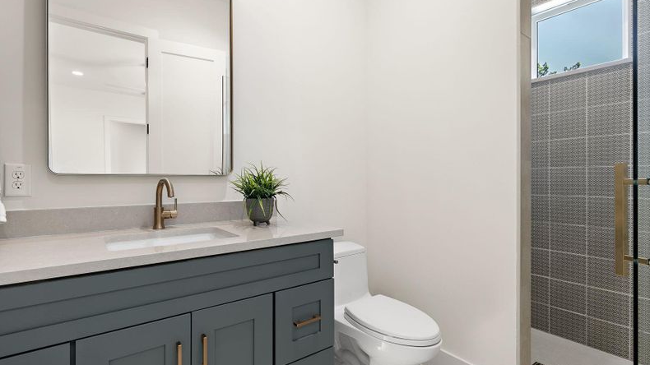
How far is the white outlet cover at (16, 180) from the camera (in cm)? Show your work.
Opposite edges: (17, 163), (17, 197)
True span ~ 12.7 cm
Span in pixels = 197 - 163 = 34 px
Focal length ~ 340 px
Distance = focal length * true span / span in pixels = 340 * 12.7 / 34 = 127.0 cm
